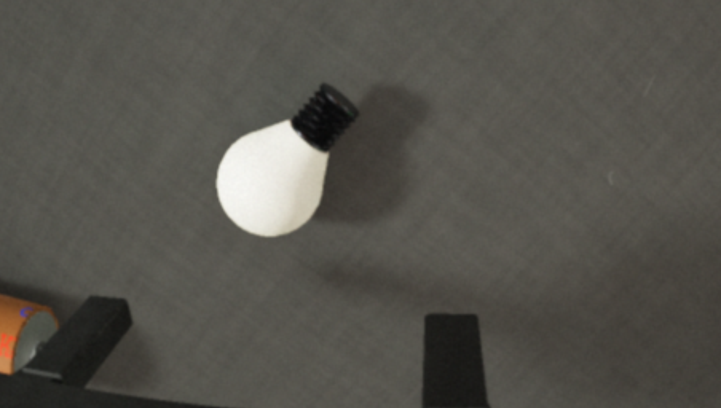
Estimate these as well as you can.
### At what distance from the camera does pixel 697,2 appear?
approx. 5.3 inches

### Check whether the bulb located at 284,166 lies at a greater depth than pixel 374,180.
nope

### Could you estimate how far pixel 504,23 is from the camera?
approx. 5.5 inches

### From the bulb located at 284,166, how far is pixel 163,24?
approx. 2.0 inches

